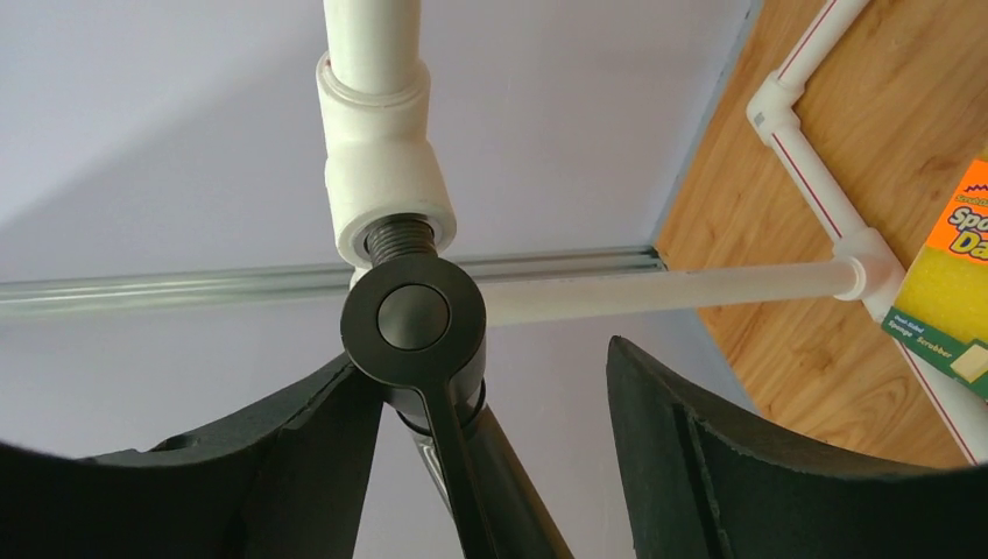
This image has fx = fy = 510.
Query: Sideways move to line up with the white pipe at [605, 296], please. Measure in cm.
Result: right 6.5 cm
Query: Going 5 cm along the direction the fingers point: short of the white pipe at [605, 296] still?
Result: yes
